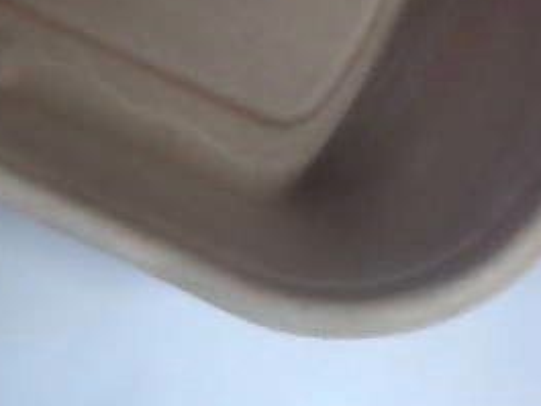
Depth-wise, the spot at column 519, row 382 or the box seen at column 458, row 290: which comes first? the box seen at column 458, row 290
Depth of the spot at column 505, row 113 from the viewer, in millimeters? 156 mm
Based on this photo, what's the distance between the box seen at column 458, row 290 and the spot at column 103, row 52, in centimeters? 8.0 cm
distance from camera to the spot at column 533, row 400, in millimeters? 191 mm
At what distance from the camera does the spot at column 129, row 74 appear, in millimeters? 175 mm
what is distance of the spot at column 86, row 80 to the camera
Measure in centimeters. 17.3 cm
